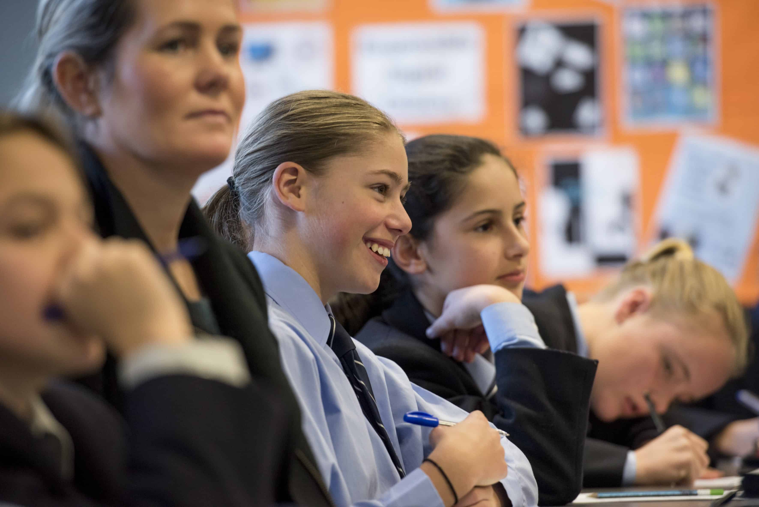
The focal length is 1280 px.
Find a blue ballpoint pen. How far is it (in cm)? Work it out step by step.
Position in the image: (433, 420)
Edge pixels: (403, 416), (508, 433)
Apparent span = sqrt((508 - 403)**2 + (433 - 416)**2) = 106 px
Physical span ~ 14.0 cm
Depth = focal length * physical span / apparent span = 1280 * 14.0 / 106 = 169.1 cm
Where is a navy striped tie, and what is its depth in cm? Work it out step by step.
Position in the image: (360, 385)
Edge pixels: (330, 315), (401, 477)
Apparent span = sqrt((401 - 330)**2 + (477 - 315)**2) = 177 px
Physical span ~ 23.4 cm
Depth = focal length * physical span / apparent span = 1280 * 23.4 / 177 = 169.2 cm
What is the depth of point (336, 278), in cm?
173.7
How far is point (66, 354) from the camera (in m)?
1.098
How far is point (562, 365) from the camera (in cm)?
186.6
